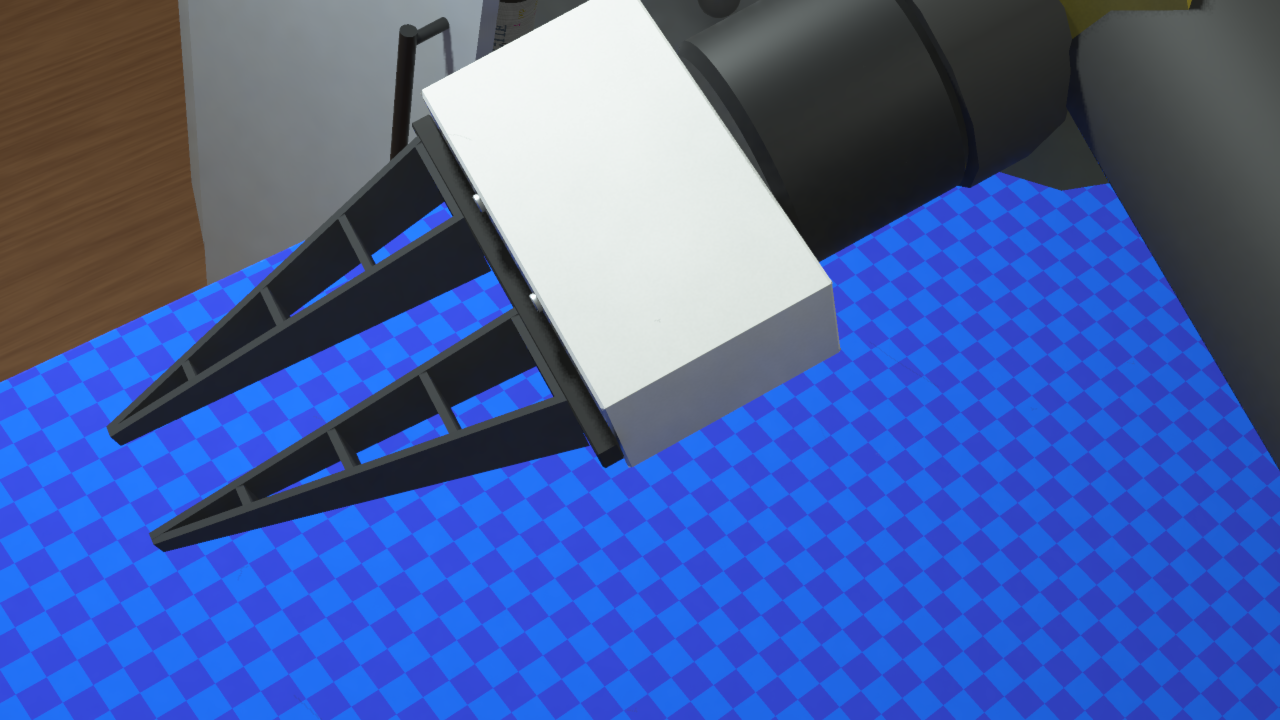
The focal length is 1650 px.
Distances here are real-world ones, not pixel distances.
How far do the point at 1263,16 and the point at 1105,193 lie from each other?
478 millimetres

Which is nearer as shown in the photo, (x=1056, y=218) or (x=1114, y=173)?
(x=1114, y=173)

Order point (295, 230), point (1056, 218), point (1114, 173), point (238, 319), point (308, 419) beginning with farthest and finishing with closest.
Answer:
point (295, 230), point (1056, 218), point (308, 419), point (238, 319), point (1114, 173)

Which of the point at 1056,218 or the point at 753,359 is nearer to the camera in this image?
the point at 753,359

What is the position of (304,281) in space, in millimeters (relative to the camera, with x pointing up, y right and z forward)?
(21, -90, 442)

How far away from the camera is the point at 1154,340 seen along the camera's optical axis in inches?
31.15

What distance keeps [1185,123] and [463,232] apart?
0.18 meters

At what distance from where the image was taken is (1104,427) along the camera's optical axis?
2.479 feet

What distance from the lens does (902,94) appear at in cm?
40.5

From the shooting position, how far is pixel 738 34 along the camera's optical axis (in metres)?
0.41

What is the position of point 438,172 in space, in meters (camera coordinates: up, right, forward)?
(0.049, -0.053, 0.432)

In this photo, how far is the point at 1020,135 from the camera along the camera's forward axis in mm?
421

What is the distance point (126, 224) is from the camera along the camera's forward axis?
5.357ft

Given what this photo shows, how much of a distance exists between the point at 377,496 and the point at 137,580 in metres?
0.25

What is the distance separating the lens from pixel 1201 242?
367 millimetres

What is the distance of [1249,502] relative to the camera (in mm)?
745

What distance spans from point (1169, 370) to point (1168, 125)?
16.87 inches

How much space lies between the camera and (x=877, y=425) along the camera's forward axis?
734 mm

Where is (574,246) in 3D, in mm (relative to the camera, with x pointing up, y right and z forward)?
(28, -16, 410)

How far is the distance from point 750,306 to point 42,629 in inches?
13.81

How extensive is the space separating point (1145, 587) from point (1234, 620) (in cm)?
4.0

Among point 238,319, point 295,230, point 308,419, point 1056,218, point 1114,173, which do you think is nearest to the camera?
point 1114,173
